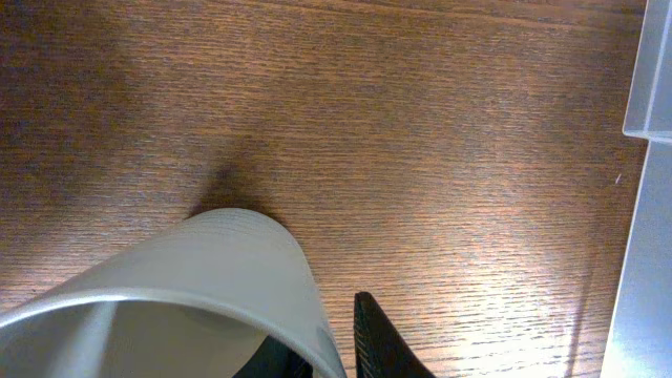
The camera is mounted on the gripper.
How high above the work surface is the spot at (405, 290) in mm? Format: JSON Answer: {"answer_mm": 0}
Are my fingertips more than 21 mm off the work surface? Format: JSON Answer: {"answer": true}
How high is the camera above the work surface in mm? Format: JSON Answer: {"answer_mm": 131}
